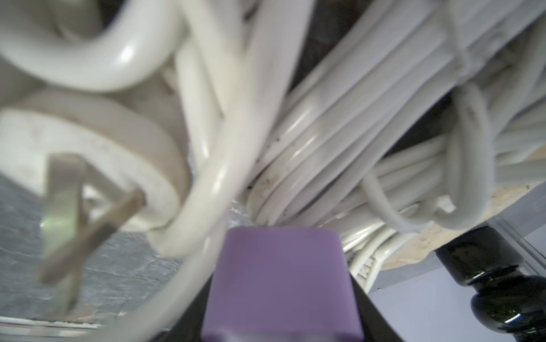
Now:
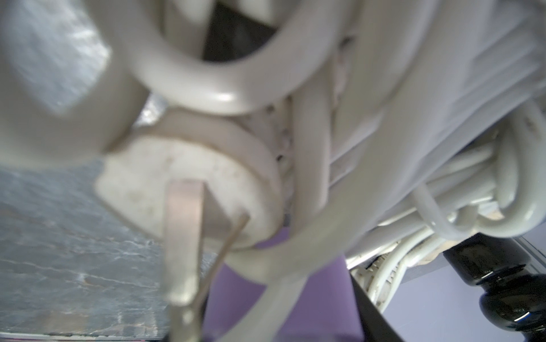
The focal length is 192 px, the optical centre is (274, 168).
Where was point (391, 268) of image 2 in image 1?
[362, 262]
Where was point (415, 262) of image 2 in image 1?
[386, 256]
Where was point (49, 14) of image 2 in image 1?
out of view
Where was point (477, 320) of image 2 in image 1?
[468, 322]
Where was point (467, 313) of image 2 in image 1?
[458, 315]
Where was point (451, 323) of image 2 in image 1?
[441, 324]
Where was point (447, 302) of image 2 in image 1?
[439, 303]
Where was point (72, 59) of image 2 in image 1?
out of view
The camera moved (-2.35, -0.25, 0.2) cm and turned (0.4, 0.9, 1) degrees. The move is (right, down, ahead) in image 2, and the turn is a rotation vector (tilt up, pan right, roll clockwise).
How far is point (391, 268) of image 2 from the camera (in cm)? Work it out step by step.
In image 1: (362, 262)
Lens distortion: small, but non-square pixels can throw off triangulation
Depth ~ 13.8 cm
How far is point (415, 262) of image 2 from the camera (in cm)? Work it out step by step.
In image 1: (386, 256)
Lens distortion: small, but non-square pixels can throw off triangulation
Depth ~ 14.2 cm
